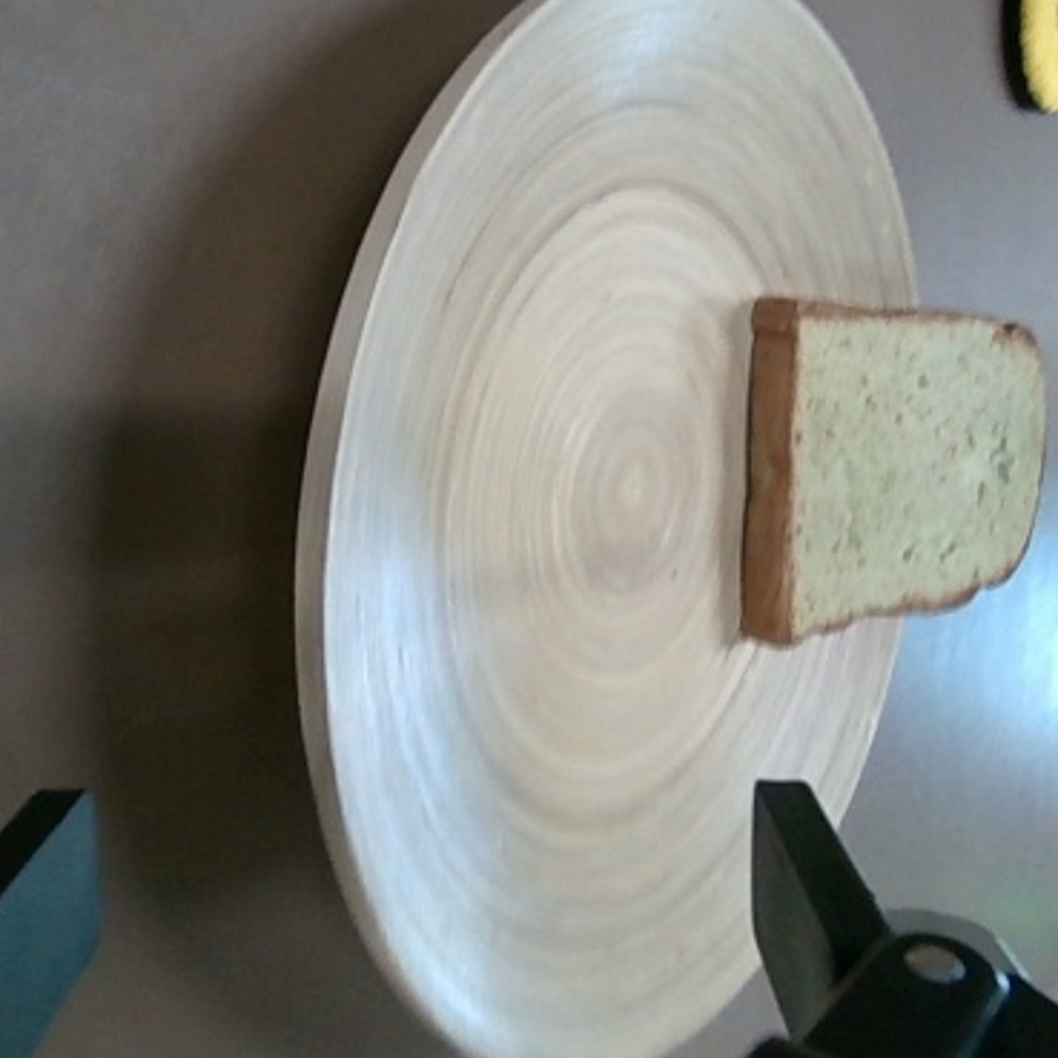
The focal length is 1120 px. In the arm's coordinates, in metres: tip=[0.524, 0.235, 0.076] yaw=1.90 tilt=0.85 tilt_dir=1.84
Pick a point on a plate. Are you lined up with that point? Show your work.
Plate: pixel (549, 551)
Spot straight below the gripper: (132, 673)
Offset right in the picture ≈ 0.116 m
Offset up in the picture ≈ 0.000 m
Picture right, in the arm's axes = (cos(yaw), sin(yaw)) = (cos(1.90), sin(1.90)) = (-0.323, 0.946)
Picture up, in the arm's axes = (-sin(yaw), cos(yaw)) = (-0.946, -0.323)
Move = offset right · picture right + offset up · picture up = 0.116 · (-0.323, 0.946) + 0.000 · (-0.946, -0.323) = (-0.037, 0.110) m
Goal = tip + move = (0.524, 0.235) + (-0.037, 0.110) = (0.487, 0.345) m
Distance to move = √((-0.037)² + 0.110²) = 0.116 m
Lined up (within 0.02 m)? 0.116 ≥ 0.02, so no
